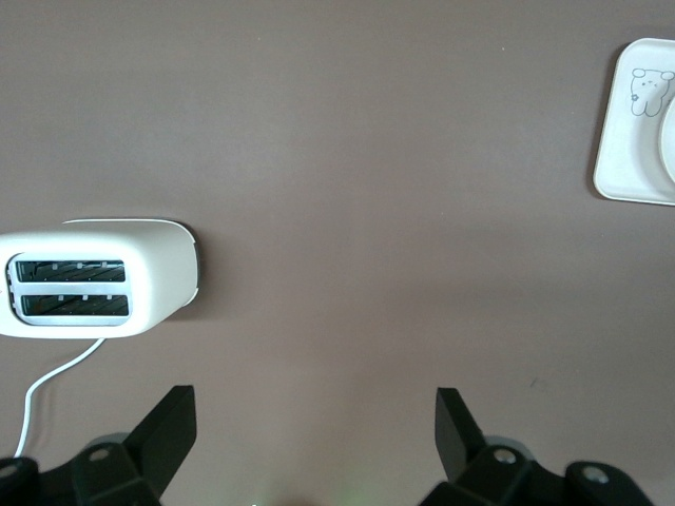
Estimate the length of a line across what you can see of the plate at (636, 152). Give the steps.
Physical size ≈ 22.0 cm
Edge pixels: (634, 42), (634, 200)
Size in pixels = 200 - 42 = 158 px
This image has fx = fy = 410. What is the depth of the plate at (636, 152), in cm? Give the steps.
Distance = focal length × physical size / size in pixels = 410 × 22.0 / 158 = 57.1 cm
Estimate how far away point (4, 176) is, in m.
0.609
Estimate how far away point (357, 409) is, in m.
0.674
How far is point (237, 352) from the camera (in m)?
0.658
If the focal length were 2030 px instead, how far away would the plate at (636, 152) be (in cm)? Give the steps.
Distance = focal length × physical size / size in pixels = 2030 × 22.0 / 158 = 282.7 cm
